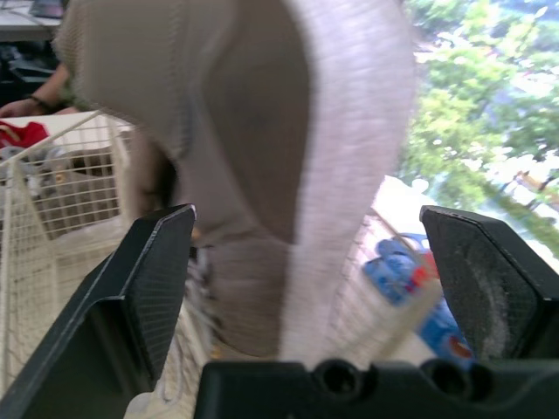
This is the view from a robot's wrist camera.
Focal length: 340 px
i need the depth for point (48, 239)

About 0.34 meters

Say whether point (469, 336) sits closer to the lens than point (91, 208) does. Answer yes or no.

Yes

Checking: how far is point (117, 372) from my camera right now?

About 0.06 meters

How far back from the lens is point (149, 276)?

About 0.07 meters

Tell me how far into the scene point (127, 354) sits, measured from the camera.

About 0.06 meters

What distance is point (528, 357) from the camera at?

About 0.06 meters

